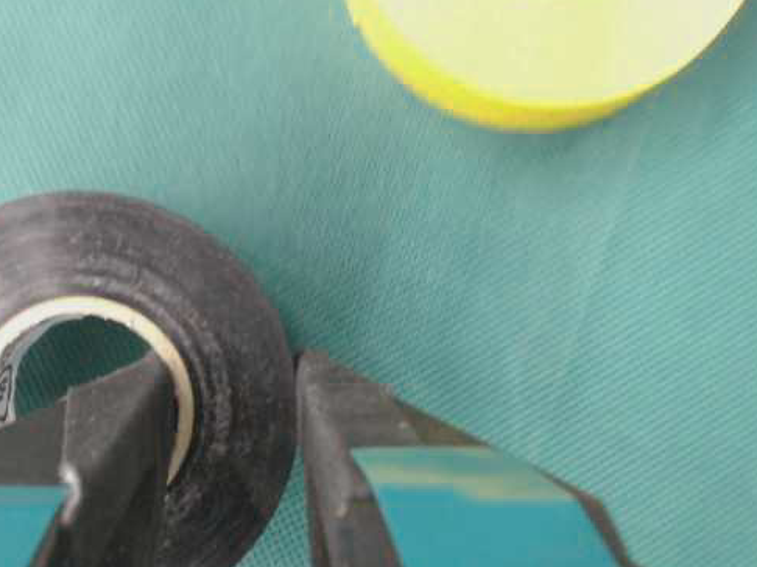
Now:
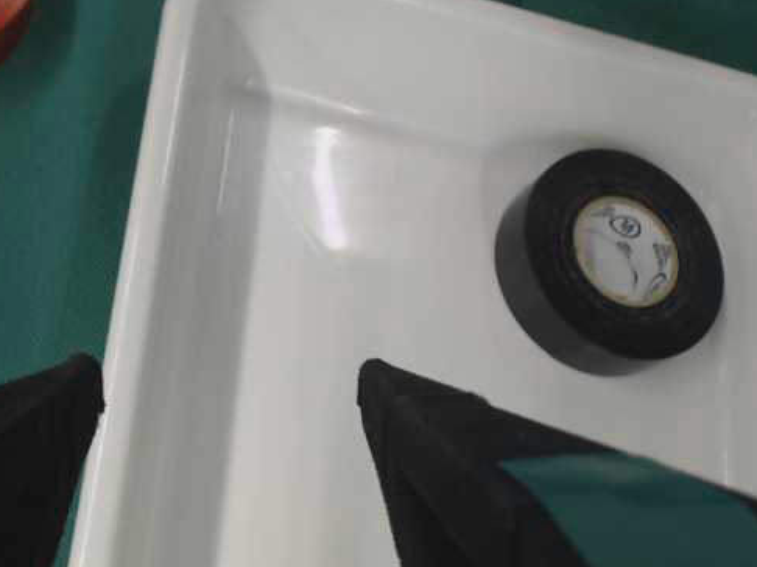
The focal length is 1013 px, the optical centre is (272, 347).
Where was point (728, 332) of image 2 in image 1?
out of view
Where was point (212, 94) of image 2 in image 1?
out of view
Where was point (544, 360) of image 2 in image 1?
out of view
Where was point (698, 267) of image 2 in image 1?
out of view
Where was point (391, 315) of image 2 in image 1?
out of view
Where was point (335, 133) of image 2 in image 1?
out of view
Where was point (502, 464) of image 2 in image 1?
on the gripper
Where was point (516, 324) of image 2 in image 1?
out of view
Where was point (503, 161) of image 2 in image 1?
out of view
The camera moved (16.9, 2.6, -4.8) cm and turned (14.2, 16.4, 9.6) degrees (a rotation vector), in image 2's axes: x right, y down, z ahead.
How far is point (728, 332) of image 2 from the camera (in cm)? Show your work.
Same point in image 1: out of view, so can't triangulate
Depth ≈ 33.5 cm
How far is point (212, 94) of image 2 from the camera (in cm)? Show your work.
Same point in image 1: out of view, so can't triangulate
Depth ≈ 30.4 cm
